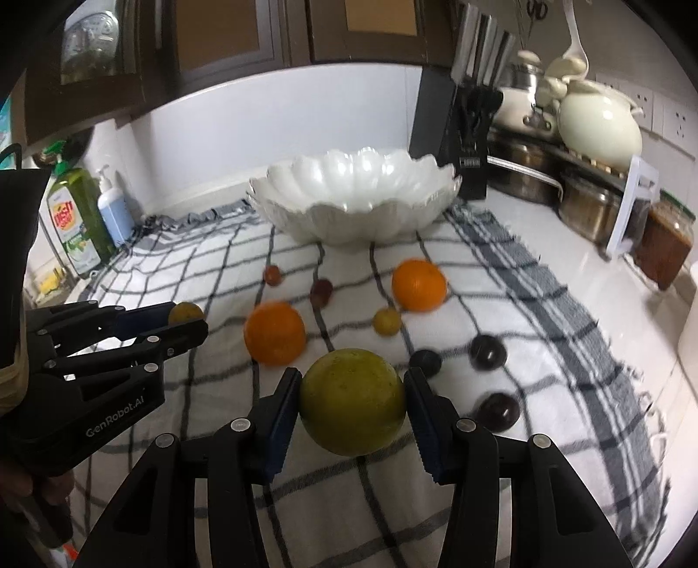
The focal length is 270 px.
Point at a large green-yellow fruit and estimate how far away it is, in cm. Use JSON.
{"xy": [352, 401], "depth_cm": 8.9}
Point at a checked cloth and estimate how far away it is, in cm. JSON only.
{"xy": [501, 279], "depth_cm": 24.1}
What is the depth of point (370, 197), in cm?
39.8
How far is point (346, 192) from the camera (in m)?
0.417
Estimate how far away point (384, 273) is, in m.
0.260
